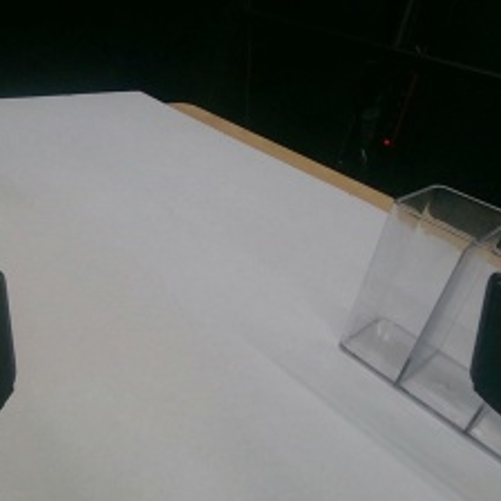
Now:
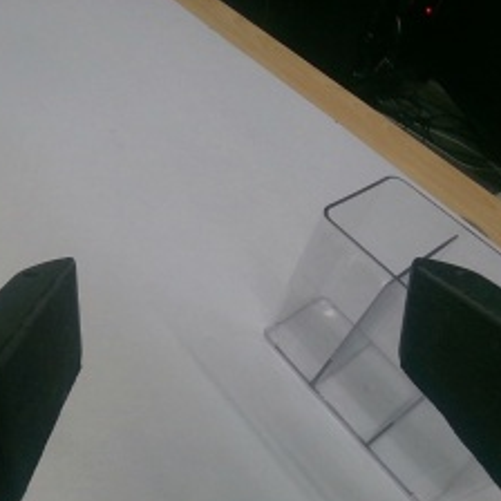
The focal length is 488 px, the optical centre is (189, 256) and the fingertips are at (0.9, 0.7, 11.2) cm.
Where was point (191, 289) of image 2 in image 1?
[261, 314]
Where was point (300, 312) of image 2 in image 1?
[368, 327]
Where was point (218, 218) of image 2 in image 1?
[270, 262]
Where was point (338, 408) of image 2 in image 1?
[427, 401]
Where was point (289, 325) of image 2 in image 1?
[361, 339]
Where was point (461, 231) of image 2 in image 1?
out of view
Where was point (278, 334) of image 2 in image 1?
[352, 345]
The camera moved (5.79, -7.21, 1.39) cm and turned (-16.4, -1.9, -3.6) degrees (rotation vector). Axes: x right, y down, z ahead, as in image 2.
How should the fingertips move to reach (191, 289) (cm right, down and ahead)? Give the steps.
In image 1: (261, 314)
Lens distortion: small
Without the rotation = (261, 314) rotated by (16.4, 1.9, 3.6) degrees = (279, 178)
Parallax in y = 178 - 289 = -111 px
Pixels from centre = 178 - 256 = -78 px
Depth = (focal length * move down - pixels from centre * move ahead) / parallax = (488 * (-7.21) - (-78) * 1.39) / (-111) = (-3518.48 - (-108.42)) / (-111) = -3410.06 / (-111) = 30.7 cm
Right of the camera = (x - centre x) * depth / focal length = (191 - 189) * 30.7 / 488 = 0.1 cm
Down from the camera = (y - centre y) * depth / focal length = (289 - 256) * 30.7 / 488 = 2.1 cm
From the fingertips = (right, down, depth) - fingertips = (0.1, 2.1, 30.7) - (0.9, 0.7, 11.2) = (-0.8, 1.4, 19.5) cm
Between the fingers? no
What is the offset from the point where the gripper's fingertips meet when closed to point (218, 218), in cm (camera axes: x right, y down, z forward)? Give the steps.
In image 1: (270, 262)
Lens distortion: small
Without the rotation = (270, 262) rotated by (16.4, 1.9, 3.6) degrees = (294, 124)
Parallax in y = 124 - 218 = -94 px
Pixels from centre = 124 - 256 = -132 px
Depth = (focal length * move down - pixels from centre * move ahead) / parallax = (488 * (-7.21) - (-132) * 1.39) / (-94) = (-3518.48 - (-183.48)) / (-94) = -3335 / (-94) = 35.5 cm
Right of the camera = (x - centre x) * depth / focal length = (218 - 189) * 35.5 / 488 = 2.1 cm
Down from the camera = (y - centre y) * depth / focal length = (218 - 256) * 35.5 / 488 = -2.8 cm
From the fingertips = (right, down, depth) - fingertips = (2.1, -2.8, 35.5) - (0.9, 0.7, 11.2) = (1.2, -3.5, 24.3) cm
Between the fingers? no
